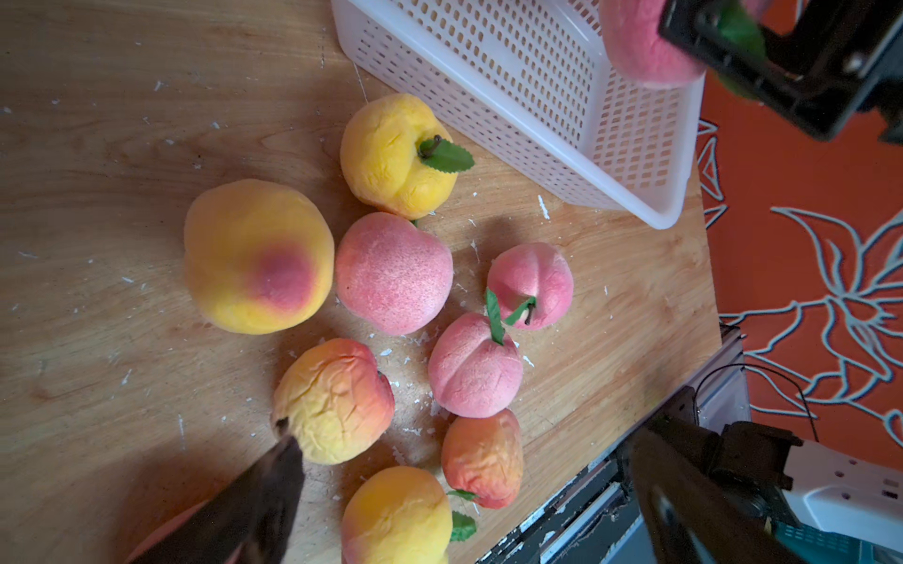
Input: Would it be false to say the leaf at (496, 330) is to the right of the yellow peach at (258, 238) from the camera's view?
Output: no
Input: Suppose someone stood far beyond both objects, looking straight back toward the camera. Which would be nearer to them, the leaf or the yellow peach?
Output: the leaf
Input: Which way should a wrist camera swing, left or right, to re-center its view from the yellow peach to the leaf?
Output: right
